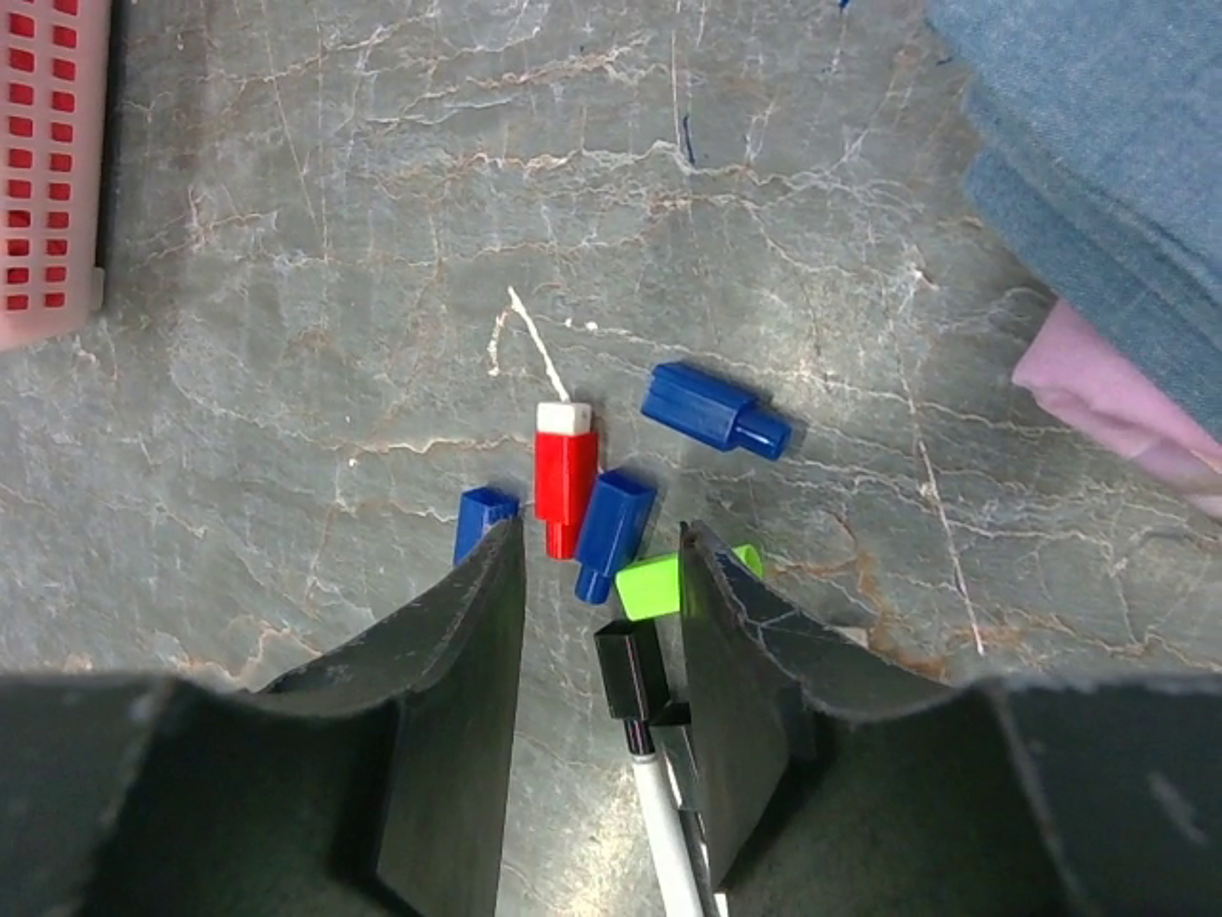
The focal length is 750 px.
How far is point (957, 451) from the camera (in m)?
0.151
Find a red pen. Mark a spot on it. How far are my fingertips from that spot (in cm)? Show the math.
Where the fingertips would meet: pixel (601, 545), depth ≈ 14.9 cm
Red pen: pixel (566, 440), depth ≈ 18.6 cm
Ahead = object depth - fingertip depth = 18.6 - 14.9 = 3.7 cm
Right of the fingertips ≈ -0.9 cm
Down from the fingertips ≈ -2.2 cm
Total distance = √(ahead² + right² + down²) = √(3.7² + (-0.9)² + (-2.2)²) = 4.4 cm
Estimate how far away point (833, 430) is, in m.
0.163
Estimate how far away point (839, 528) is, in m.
0.166
